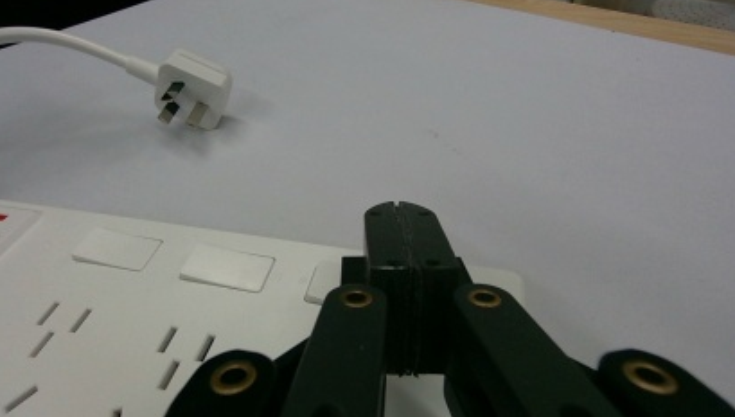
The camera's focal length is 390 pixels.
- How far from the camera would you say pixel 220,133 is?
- Depth: 8.9 in.
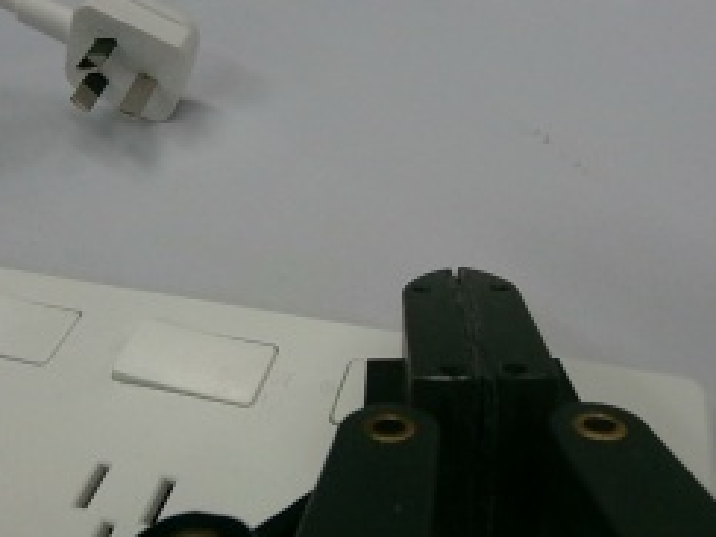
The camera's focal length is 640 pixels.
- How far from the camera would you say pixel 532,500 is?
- Depth: 2.8 in.
